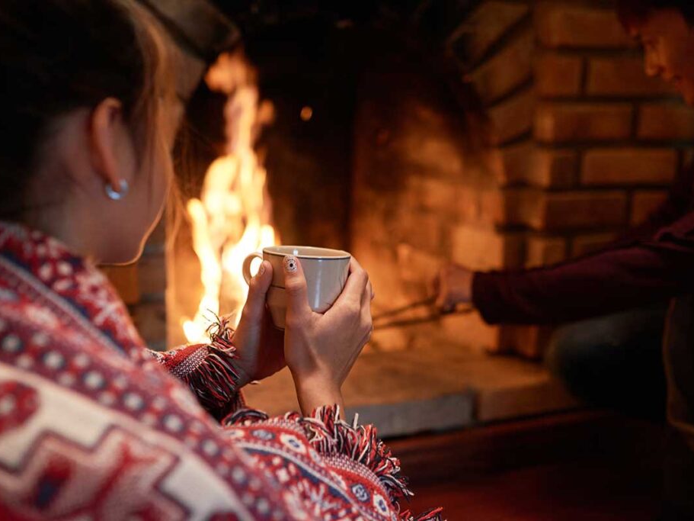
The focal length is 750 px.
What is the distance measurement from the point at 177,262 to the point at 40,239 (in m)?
1.26

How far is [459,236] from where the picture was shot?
187cm

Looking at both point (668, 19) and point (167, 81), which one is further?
point (668, 19)

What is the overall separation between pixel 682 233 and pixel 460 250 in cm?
78

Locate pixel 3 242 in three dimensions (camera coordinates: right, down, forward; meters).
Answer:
(-0.25, -0.01, 0.53)

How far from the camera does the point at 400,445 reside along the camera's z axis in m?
1.58

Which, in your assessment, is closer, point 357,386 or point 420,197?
point 357,386

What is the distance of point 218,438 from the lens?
0.51 metres

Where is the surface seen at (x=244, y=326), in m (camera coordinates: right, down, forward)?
(-0.12, 0.07, 0.84)

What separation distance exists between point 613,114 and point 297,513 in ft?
4.44

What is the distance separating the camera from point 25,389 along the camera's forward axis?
472 mm

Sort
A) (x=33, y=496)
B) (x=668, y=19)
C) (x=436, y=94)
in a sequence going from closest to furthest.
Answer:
(x=33, y=496)
(x=668, y=19)
(x=436, y=94)

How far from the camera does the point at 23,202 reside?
0.57 m

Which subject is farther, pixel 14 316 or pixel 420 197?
pixel 420 197

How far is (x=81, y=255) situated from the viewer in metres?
0.58

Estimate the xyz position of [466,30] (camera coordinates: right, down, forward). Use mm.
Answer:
(249, -477, 1560)

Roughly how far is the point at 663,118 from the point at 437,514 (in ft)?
4.06

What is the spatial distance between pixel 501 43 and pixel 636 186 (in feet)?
1.49

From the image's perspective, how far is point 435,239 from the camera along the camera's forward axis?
1.97 m

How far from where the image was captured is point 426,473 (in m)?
1.56

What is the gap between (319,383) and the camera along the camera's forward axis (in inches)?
30.1

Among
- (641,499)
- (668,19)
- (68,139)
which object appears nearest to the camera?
(68,139)

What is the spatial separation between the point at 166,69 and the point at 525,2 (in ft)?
3.74
